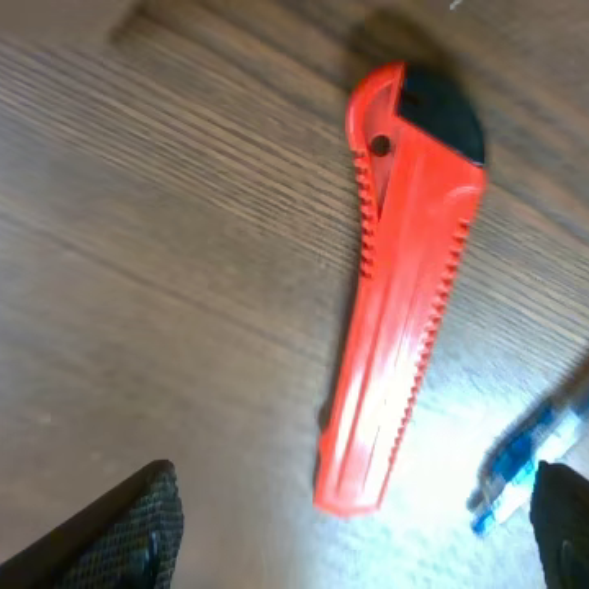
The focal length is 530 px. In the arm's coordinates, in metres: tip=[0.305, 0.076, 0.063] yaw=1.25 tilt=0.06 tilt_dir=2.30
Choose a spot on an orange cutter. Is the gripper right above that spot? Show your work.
Orange cutter: pixel (414, 130)
Going straight down, the gripper lands at: (354, 324)
Error right in the picture ≈ 0.015 m
Error up in the picture ≈ 0.057 m
Picture right, in the arm's axes = (cos(yaw), sin(yaw)) = (cos(1.25), sin(1.25)) = (0.315, 0.949)
Picture up, in the arm's axes = (-sin(yaw), cos(yaw)) = (-0.949, 0.315)
Move = error right · picture right + error up · picture up = 0.015 · (0.315, 0.949) + 0.057 · (-0.949, 0.315) = (-0.049, 0.032) m
Target = tip + move = (0.305, 0.076) + (-0.049, 0.032) = (0.256, 0.108) m
Distance to move = √((-0.049)² + 0.032²) = 0.059 m
Lined up (within 0.02 m)? 0.059 ≥ 0.02, so no
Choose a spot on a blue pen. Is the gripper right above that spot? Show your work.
Blue pen: pixel (548, 434)
Going straight down, the gripper lands at: (354, 324)
Error right in the picture ≈ 0.064 m
Error up in the picture ≈ -0.042 m
Picture right, in the arm's axes = (cos(yaw), sin(yaw)) = (cos(1.25), sin(1.25)) = (0.315, 0.949)
Picture up, in the arm's axes = (-sin(yaw), cos(yaw)) = (-0.949, 0.315)
Move = error right · picture right + error up · picture up = 0.064 · (0.315, 0.949) + (-0.042) · (-0.949, 0.315) = (0.060, 0.048) m
Target = tip + move = (0.305, 0.076) + (0.060, 0.048) = (0.365, 0.124) m
Distance to move = √(0.060² + 0.048²) = 0.077 m
Lined up (within 0.02 m)? 0.077 ≥ 0.02, so no
